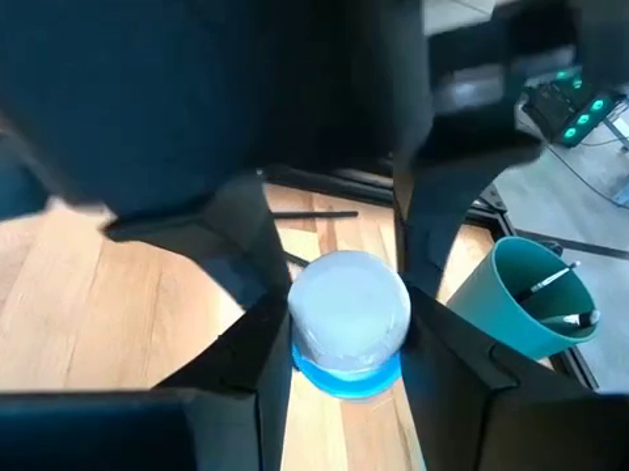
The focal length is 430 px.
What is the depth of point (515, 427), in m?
0.055
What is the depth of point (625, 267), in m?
2.283
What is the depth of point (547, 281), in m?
0.321
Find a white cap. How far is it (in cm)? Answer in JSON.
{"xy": [349, 293], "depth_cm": 9.0}
